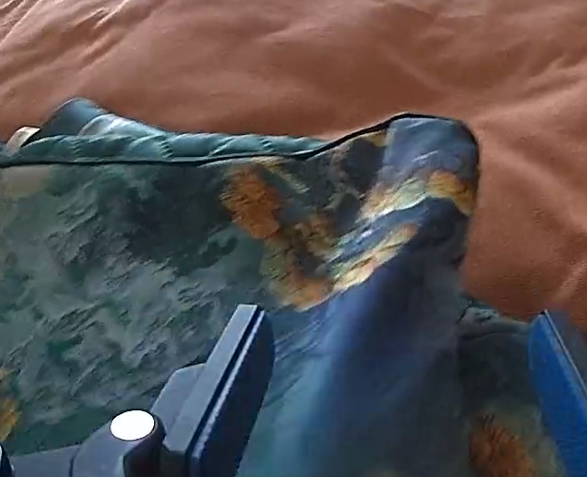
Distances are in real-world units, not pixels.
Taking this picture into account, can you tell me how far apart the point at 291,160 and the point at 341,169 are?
0.061 ft

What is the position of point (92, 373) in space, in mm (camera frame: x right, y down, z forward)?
(-67, 45, 174)

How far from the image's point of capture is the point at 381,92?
27.9cm

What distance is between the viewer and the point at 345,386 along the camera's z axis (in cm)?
12.6

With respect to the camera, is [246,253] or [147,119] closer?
[246,253]

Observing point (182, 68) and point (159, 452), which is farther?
point (182, 68)

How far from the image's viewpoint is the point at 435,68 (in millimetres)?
279

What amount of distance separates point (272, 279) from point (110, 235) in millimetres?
67

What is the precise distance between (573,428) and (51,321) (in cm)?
16.9

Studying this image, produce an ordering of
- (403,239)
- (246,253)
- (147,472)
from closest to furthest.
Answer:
(147,472) < (403,239) < (246,253)

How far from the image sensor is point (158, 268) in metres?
0.191

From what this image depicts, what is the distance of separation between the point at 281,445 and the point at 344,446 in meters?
0.016

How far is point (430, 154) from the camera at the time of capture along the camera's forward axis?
0.160 m

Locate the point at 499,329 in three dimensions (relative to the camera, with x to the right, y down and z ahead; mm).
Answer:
(60, 28, 156)

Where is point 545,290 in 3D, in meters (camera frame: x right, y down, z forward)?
(0.090, 0.021, 0.188)

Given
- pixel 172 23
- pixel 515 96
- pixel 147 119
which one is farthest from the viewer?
pixel 172 23

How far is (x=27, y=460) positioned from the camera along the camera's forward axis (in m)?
0.080

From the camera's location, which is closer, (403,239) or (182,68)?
(403,239)

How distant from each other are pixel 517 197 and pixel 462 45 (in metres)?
0.114

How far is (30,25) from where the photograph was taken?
446mm

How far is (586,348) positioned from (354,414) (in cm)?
5.4

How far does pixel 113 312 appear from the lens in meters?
0.186

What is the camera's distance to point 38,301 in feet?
0.629
